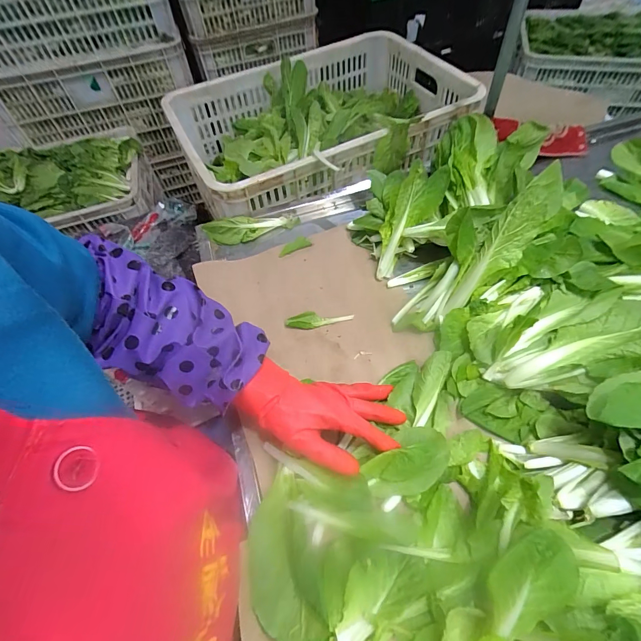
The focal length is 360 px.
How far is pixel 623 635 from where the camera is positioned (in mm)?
273

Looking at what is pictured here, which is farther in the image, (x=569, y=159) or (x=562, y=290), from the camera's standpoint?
(x=569, y=159)

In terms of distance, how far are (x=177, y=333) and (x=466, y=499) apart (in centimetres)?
35.6

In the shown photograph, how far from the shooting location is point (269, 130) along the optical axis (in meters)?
0.792

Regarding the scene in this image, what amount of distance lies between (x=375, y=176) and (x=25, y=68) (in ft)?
3.264

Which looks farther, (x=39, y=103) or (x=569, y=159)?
(x=39, y=103)

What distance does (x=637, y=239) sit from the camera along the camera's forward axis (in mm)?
471

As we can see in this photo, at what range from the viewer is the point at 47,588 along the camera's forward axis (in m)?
0.148

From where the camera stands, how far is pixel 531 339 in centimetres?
45.2

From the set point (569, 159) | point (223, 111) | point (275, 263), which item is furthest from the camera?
point (223, 111)

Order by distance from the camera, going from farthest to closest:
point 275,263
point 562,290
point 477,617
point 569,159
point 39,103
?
point 39,103 → point 569,159 → point 275,263 → point 562,290 → point 477,617

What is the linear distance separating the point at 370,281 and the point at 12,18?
107.2 centimetres

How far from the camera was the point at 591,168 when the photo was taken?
26.37 inches

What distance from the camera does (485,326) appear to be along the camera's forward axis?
0.474 m

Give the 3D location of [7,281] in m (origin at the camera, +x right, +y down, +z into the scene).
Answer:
(-0.145, -0.018, 0.169)

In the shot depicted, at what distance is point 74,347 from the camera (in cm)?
19.4

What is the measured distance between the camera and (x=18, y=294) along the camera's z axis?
0.559 ft

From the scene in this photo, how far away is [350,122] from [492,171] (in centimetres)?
35.7

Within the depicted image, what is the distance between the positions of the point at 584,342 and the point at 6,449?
511mm

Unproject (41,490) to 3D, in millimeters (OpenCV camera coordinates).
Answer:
(-118, 72, 154)

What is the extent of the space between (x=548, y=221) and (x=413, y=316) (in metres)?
0.238

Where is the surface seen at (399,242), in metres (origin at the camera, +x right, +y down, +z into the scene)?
(0.122, -0.119, 0.559)
